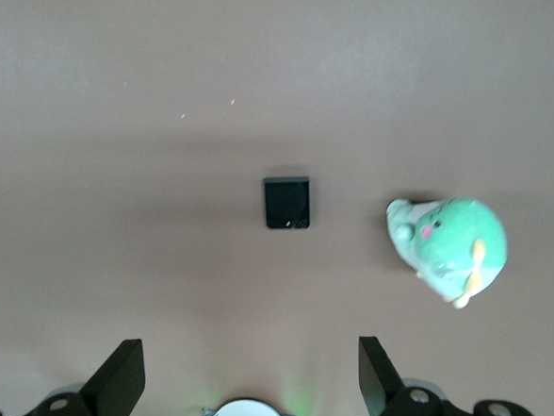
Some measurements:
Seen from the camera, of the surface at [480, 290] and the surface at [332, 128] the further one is the surface at [332, 128].
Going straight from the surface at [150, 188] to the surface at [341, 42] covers 0.371 m.
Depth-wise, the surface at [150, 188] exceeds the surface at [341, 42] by 0.082 m.
